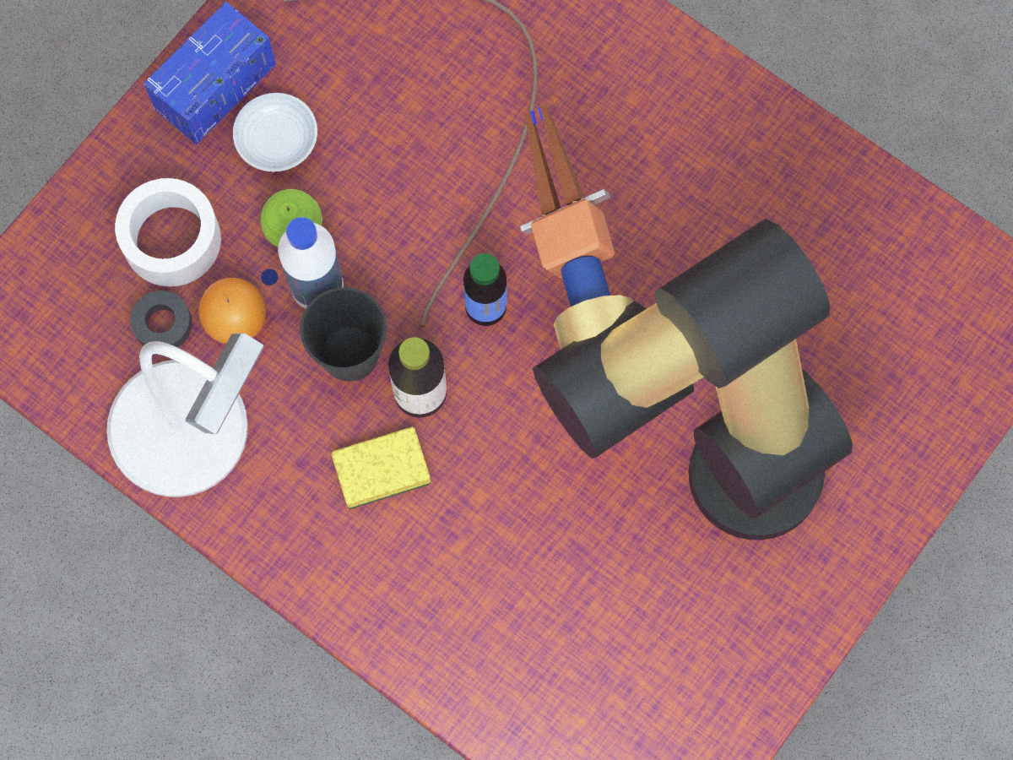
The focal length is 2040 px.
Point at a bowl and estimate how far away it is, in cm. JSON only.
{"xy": [274, 132], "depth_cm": 223.9}
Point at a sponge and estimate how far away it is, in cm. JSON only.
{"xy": [381, 468], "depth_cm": 211.4}
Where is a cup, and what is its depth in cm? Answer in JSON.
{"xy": [343, 333], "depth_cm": 217.8}
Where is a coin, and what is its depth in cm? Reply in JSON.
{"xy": [269, 277], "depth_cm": 219.7}
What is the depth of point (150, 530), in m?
2.790
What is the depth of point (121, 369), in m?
2.172
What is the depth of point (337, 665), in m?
2.741
